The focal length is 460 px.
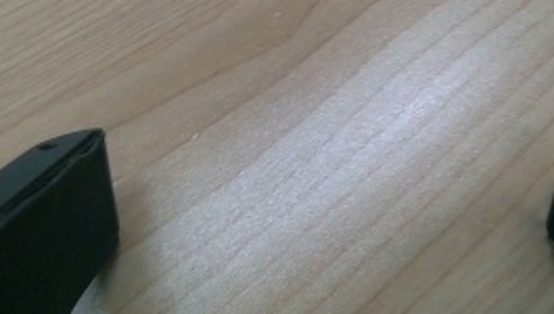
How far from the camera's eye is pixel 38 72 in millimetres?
115

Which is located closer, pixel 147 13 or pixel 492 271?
pixel 492 271

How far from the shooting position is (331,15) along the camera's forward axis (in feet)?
0.389

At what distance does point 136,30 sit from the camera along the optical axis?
119 mm

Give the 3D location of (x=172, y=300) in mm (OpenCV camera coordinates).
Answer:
(-21, 29, 93)

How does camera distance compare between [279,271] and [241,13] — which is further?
[241,13]

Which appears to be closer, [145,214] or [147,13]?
[145,214]

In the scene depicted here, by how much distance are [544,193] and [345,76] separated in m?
0.053

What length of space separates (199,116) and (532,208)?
0.078 m

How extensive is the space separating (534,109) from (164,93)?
0.090 m

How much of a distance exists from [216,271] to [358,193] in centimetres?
3.4

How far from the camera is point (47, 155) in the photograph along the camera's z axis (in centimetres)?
7.5

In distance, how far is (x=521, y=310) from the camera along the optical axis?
0.089 m

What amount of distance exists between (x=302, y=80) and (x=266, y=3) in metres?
0.026

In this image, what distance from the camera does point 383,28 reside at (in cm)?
11.6

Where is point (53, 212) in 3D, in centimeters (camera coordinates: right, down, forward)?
(-3.3, 0.8, 6.9)

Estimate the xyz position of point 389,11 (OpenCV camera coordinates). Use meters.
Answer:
(0.030, -0.039, 0.118)

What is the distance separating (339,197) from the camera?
3.91 inches

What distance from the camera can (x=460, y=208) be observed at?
9.7 cm

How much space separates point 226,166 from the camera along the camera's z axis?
10.3 centimetres
